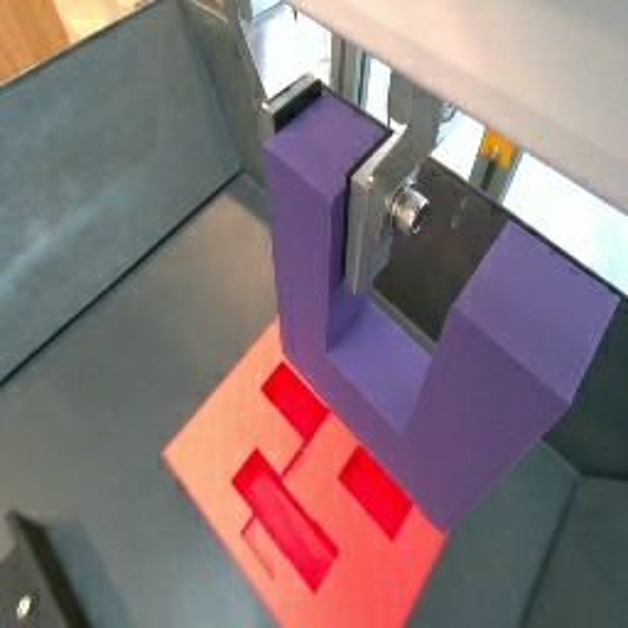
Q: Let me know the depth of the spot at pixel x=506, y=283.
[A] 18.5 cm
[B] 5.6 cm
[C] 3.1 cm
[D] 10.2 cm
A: D
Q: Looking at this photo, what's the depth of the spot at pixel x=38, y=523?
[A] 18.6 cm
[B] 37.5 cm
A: B
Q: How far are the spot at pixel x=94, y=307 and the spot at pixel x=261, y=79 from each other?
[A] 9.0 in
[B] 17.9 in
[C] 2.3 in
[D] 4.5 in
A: B
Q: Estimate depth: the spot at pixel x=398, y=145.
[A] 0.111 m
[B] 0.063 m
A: A
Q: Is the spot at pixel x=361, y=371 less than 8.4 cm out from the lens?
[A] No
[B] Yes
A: A
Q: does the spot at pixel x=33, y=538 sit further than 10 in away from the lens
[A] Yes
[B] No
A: A
